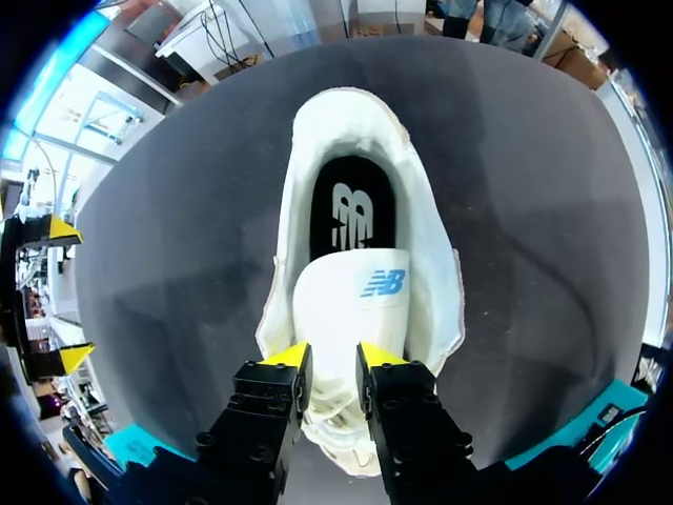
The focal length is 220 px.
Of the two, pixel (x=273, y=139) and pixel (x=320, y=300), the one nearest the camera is pixel (x=320, y=300).
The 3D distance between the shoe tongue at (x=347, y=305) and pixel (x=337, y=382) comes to 45 millimetres.
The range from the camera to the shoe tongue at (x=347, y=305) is 108 millimetres.
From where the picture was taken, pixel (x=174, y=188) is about 236 millimetres away.
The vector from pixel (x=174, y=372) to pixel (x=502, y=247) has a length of 438 millimetres.
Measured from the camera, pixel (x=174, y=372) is 230 millimetres away.
